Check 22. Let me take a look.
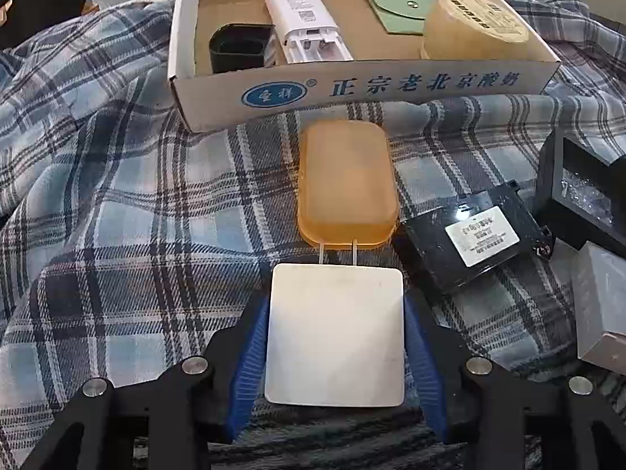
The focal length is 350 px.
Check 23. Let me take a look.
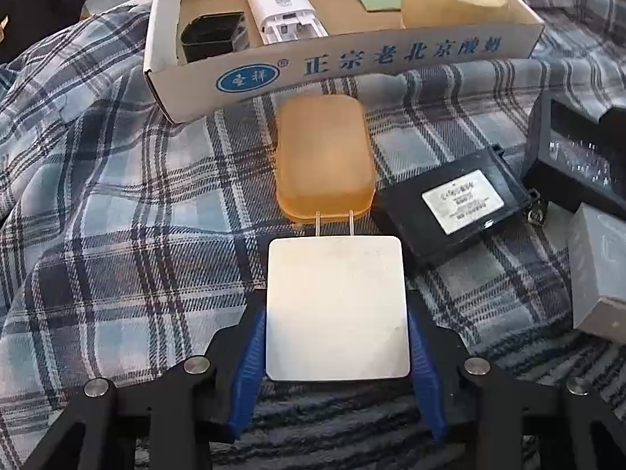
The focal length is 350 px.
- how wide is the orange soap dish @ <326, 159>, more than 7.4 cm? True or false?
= False.
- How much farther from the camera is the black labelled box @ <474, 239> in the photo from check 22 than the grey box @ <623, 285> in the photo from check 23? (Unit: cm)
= 4.2
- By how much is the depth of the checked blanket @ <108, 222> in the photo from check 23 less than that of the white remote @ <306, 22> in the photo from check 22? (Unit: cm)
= 8.1
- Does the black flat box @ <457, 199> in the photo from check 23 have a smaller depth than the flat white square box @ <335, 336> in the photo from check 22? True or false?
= False.
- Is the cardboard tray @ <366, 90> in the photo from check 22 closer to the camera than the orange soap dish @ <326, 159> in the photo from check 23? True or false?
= False.
